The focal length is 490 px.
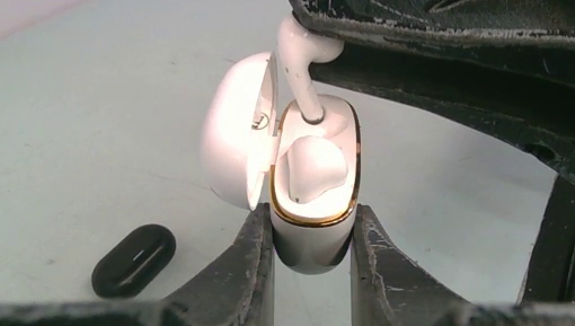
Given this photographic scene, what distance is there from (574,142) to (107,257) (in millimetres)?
322

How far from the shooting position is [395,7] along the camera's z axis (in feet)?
0.401

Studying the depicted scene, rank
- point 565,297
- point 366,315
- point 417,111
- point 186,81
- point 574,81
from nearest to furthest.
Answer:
point 366,315 → point 574,81 → point 565,297 → point 417,111 → point 186,81

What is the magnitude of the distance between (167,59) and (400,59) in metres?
0.526

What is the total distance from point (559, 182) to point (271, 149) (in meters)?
0.398

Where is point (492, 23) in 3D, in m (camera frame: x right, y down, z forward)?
(0.051, -0.035, 0.117)

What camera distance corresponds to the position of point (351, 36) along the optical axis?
0.123 meters

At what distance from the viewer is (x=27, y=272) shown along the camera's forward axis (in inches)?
15.13

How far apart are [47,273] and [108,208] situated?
7.1cm

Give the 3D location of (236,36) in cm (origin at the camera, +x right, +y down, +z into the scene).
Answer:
(-6.7, -16.9, 65.3)

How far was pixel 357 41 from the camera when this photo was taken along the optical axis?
12.4 cm

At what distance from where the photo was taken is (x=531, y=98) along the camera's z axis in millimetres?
129

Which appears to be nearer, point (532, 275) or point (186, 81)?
point (532, 275)

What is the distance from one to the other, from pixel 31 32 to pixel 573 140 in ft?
2.418

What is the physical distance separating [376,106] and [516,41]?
1.340 feet

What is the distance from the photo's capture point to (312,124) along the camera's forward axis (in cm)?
13.5

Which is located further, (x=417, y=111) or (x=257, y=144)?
(x=417, y=111)

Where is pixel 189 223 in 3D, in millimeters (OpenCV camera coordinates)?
(-80, 50, 410)

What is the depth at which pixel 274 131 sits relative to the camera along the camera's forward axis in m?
0.128

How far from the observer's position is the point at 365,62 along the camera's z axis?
136 millimetres

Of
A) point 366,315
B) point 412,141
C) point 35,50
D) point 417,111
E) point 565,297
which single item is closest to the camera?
point 366,315

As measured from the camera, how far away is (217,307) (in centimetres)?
7.9
